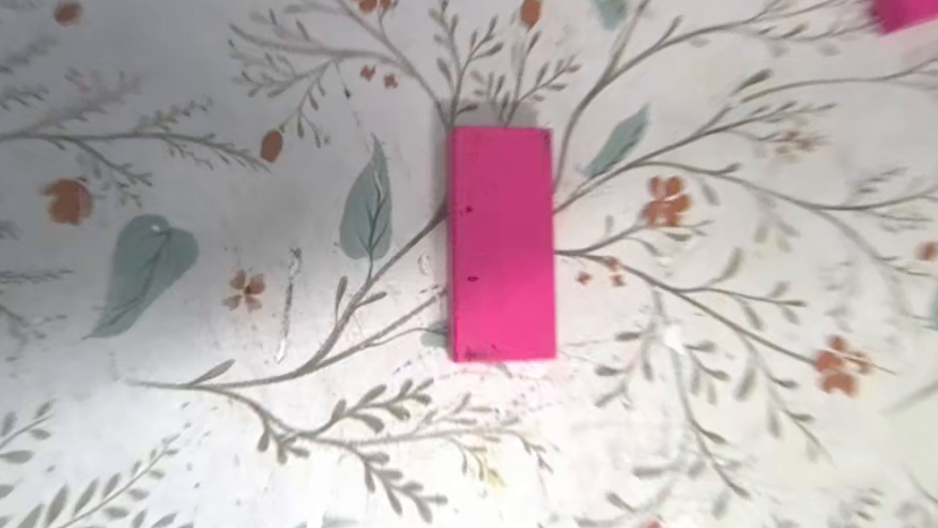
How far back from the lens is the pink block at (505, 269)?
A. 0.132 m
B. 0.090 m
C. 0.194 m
C
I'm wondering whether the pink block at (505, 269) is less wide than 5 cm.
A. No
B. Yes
B
